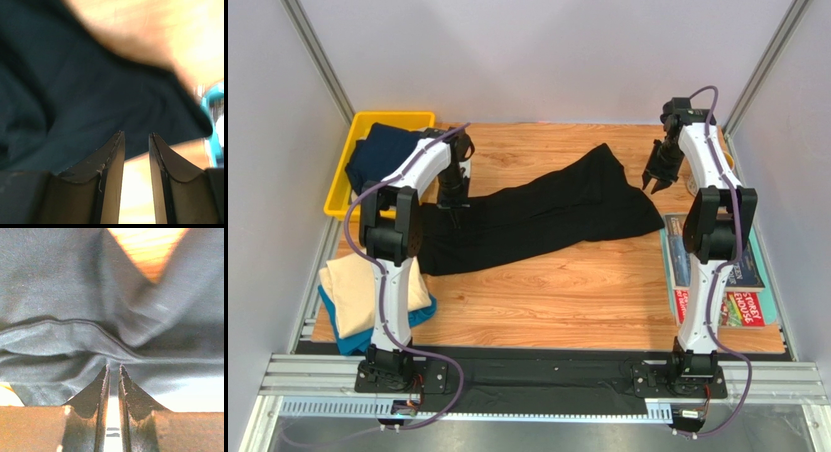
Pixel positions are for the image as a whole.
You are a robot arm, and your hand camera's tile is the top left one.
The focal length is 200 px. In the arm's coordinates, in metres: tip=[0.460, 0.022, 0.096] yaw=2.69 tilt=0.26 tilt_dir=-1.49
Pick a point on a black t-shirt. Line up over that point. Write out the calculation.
Black t-shirt: at (33, 84)
Where the gripper would land: (145, 85)
Error right in the picture ≈ -0.125 m
Error up in the picture ≈ -0.005 m
Picture right, in the arm's axes = (cos(yaw), sin(yaw)) = (cos(2.69), sin(2.69)) = (-0.900, 0.436)
Picture up, in the arm's axes = (-sin(yaw), cos(yaw)) = (-0.436, -0.900)
Move = error right × picture right + error up × picture up = -0.125 × (-0.900, 0.436) + (-0.005) × (-0.436, -0.900) = (0.115, -0.050) m
Goal = tip + move = (0.460, 0.022) + (0.115, -0.050) = (0.575, -0.028) m
Length of the move = √(0.115² + (-0.050)²) = 0.125 m
Lined up already (within 0.02 m)? 0.125 ≥ 0.02, so no
